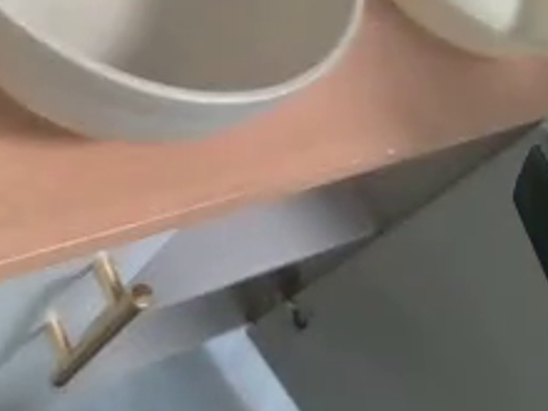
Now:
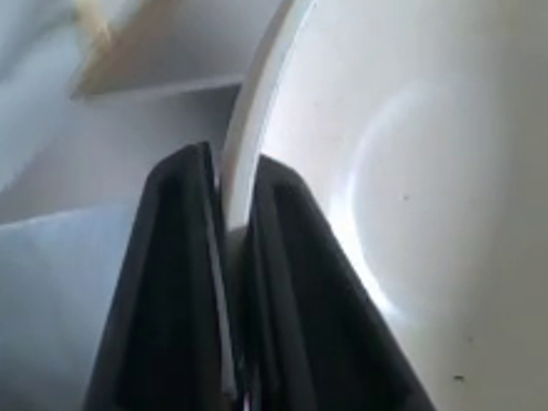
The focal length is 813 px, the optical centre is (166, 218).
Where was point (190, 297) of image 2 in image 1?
on the gripper
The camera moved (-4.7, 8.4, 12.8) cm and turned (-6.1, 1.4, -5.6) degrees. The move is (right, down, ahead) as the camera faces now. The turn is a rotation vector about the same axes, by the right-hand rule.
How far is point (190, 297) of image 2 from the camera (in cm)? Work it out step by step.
Match in image 1: it moves with the camera, so can't triangulate
Depth ≈ 9.0 cm
